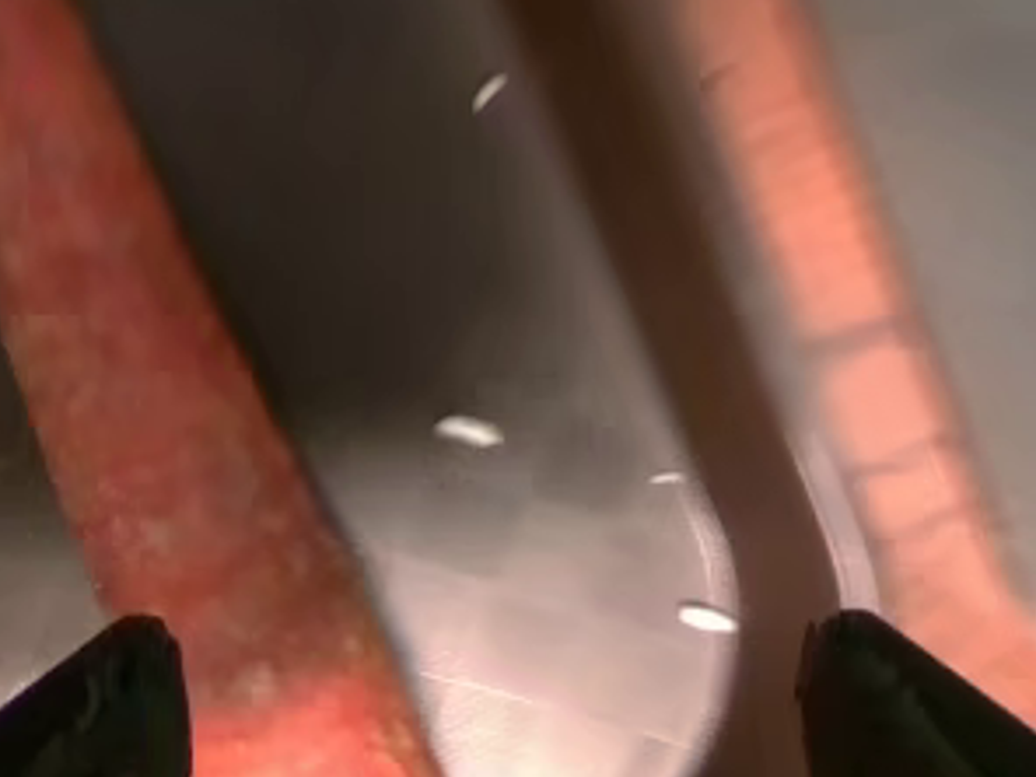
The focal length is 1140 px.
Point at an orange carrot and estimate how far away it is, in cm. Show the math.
Position in the image: (145, 414)
Edges: (41, 447), (251, 369)
Apparent span = √((251 - 41)² + (447 - 369)²) = 224 px
Actual span ≈ 2.1 cm
Distance from the camera = focal length · actual span / apparent span = 1140 · 2.1 / 224 = 10.7 cm
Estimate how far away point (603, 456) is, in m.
0.142
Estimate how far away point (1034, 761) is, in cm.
6.7
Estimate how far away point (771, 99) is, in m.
0.143
